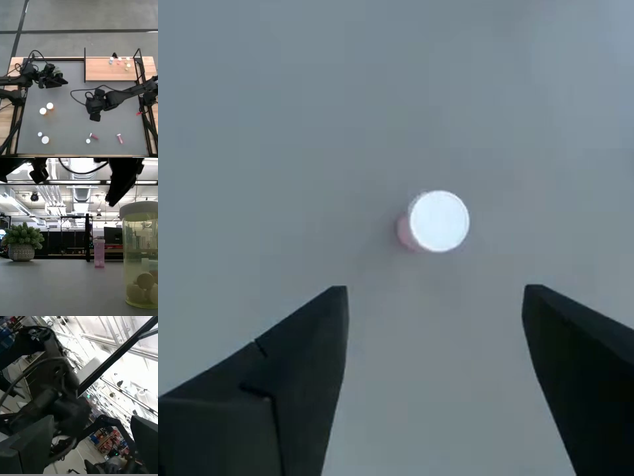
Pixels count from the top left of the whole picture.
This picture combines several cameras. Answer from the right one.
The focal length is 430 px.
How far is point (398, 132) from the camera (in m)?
0.247
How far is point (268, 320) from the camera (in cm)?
23.1
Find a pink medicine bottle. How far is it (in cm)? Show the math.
Position in the image: (436, 221)
Edges: (432, 191), (432, 252)
Span in pixels = 252 - 191 = 61 px
Real span ≈ 2.6 cm
Depth = focal length × real span / span in pixels = 430 × 2.6 / 61 = 18.3 cm
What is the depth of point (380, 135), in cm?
24.6
